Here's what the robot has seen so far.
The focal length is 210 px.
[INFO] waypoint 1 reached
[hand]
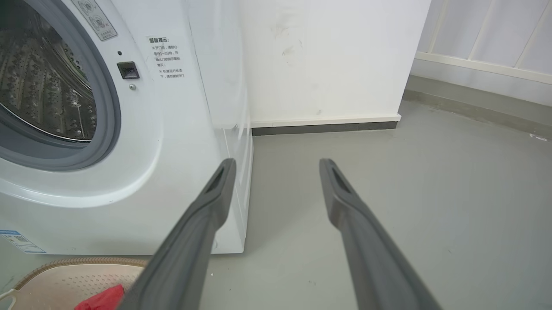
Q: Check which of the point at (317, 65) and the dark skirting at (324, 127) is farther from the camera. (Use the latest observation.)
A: the dark skirting at (324, 127)
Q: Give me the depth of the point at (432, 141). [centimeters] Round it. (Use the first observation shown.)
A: 92 cm
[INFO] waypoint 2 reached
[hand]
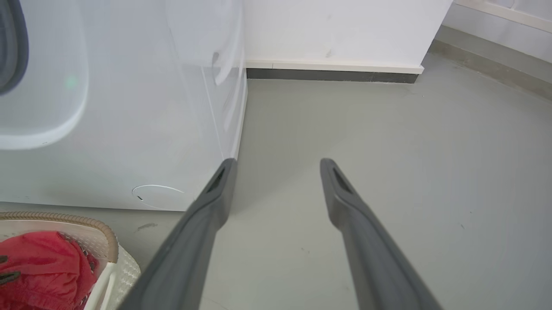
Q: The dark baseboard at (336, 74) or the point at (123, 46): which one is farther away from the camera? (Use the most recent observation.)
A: the dark baseboard at (336, 74)
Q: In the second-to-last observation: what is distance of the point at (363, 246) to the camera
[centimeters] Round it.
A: 7 cm
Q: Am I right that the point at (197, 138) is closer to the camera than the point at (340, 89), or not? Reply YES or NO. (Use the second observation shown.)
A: YES
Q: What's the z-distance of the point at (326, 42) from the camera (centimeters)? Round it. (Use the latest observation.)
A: 76 cm
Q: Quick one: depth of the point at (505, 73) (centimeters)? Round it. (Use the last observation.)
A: 91 cm
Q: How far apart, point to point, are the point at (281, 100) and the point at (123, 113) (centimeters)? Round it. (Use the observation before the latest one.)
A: 69 cm
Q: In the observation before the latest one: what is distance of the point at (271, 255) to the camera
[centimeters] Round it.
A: 56 cm
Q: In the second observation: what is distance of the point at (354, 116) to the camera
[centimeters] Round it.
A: 73 cm
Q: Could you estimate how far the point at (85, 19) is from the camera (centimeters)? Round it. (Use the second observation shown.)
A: 17 cm
